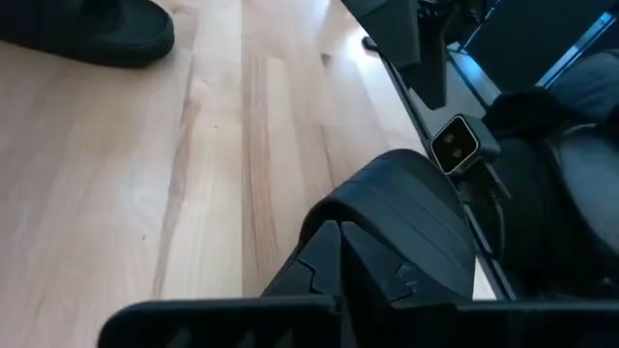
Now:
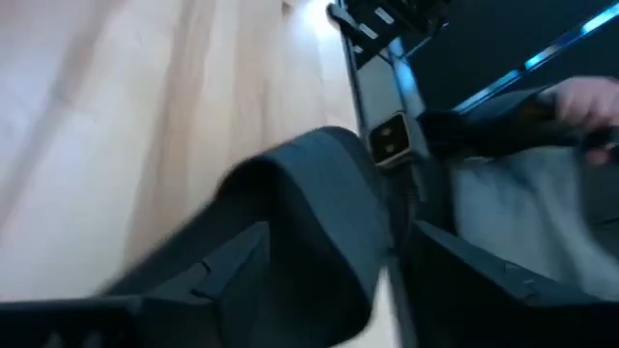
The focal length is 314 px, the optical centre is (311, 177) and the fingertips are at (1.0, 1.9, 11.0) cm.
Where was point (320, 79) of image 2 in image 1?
[373, 110]
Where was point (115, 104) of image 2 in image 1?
[211, 186]
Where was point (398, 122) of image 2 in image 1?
[459, 125]
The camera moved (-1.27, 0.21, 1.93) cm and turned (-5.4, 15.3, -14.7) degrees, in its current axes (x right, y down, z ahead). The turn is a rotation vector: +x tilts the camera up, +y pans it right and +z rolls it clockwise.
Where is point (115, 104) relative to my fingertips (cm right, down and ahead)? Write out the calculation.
Match in image 1: (211, 186)
Lens distortion: small
With the camera's turn undone = (211, 186) rotated by (5.4, -15.3, 14.7) degrees = (113, 115)
Shift in y = 115 - 104 = 11 px
Pixels from centre = 115 - 177 = -62 px
Depth = (focal length * move down - pixels from centre * move ahead) / shift = (314 * 0.21 - (-62) * 1.93) / 11 = (65.94 - (-119.66)) / 11 = 185.6 / 11 = 16.9 cm
Right of the camera ≈ -10.7 cm
Down from the camera ≈ -4.0 cm
Offset = (right, down, depth) - fingertips = (-10.7, -4.0, 16.9) - (1.0, 1.9, 11.0) = (-11.7, -5.9, 5.9) cm
Would closing now pinch that exact spot? no
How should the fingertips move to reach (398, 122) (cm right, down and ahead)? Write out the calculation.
Match in image 1: (459, 125)
Lens distortion: small
With the camera's turn undone = (459, 125) rotated by (5.4, -15.3, 14.7) degrees = (379, 127)
Shift in x = 379 - 398 = -19 px
Pixels from centre = 379 - 311 = 68 px
Depth = (focal length * move right - pixels from centre * move ahead) / shift = (314 * (-1.27) - 68 * 1.93) / (-19) = (-398.78 - 131.24) / (-19) = -530.02 / (-19) = 27.9 cm
Right of the camera = (x - centre x) * depth / focal length = (398 - 311) * 27.9 / 314 = 7.7 cm
Down from the camera = (y - centre y) * depth / focal length = (122 - 177) * 27.9 / 314 = -4.9 cm
Offset = (right, down, depth) - fingertips = (7.7, -4.9, 27.9) - (1.0, 1.9, 11.0) = (6.7, -6.8, 16.9) cm
Would closing now pinch that exact spot? no
